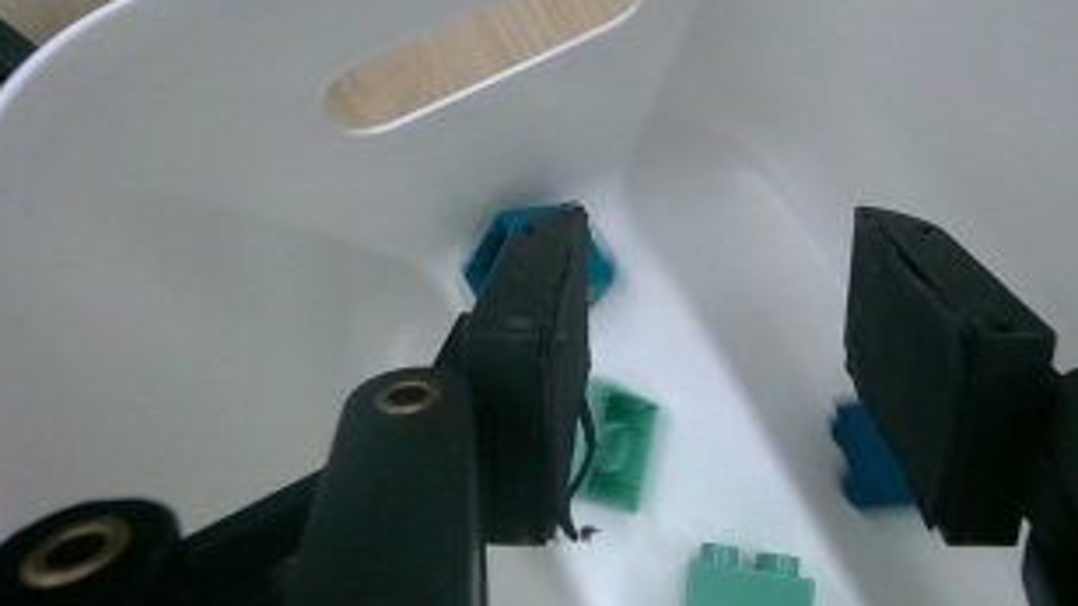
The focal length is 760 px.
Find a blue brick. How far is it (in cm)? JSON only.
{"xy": [866, 457], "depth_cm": 22.4}
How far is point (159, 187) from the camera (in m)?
0.152
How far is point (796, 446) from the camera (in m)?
0.231
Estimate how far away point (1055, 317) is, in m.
0.179
